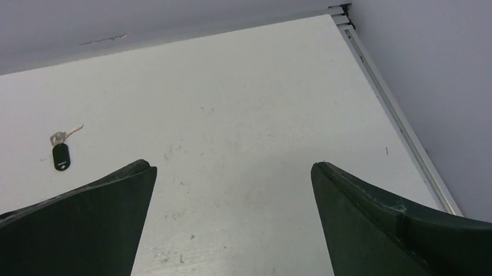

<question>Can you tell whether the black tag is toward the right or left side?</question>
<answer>left</answer>
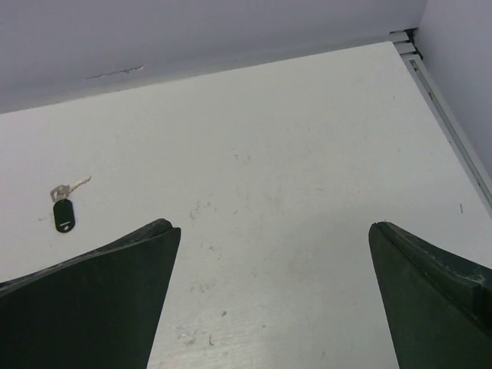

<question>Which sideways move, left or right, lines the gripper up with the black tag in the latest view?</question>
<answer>left</answer>
